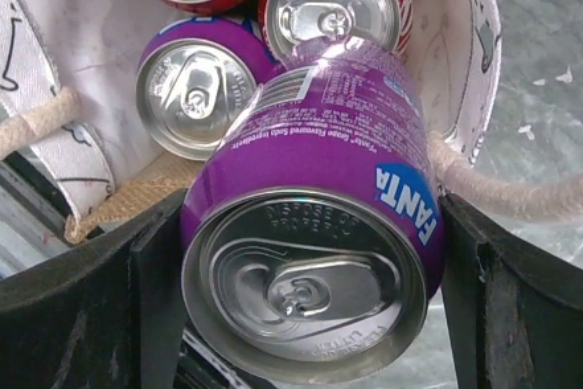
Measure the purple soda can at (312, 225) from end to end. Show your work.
Actual span ≈ 10.0 cm
Opposite edges: (312, 40), (312, 383)
Span in the image = 383 - 40 = 343 px
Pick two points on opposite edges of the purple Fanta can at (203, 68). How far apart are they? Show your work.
Actual span ≈ 6.3 cm
Opposite edges: (151, 134), (243, 20)
Span in the image = √((243 - 151)² + (134 - 20)²) = 146 px
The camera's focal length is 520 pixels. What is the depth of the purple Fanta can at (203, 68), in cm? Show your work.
Distance from the camera = focal length × actual span / span in the image = 520 × 6.3 / 146 = 22.4 cm
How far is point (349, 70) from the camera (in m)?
0.14
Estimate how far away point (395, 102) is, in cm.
14.3
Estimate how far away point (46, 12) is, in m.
0.21
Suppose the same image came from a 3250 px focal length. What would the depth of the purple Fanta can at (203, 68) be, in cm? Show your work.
Distance from the camera = focal length × actual span / span in the image = 3250 × 6.3 / 146 = 140.2 cm
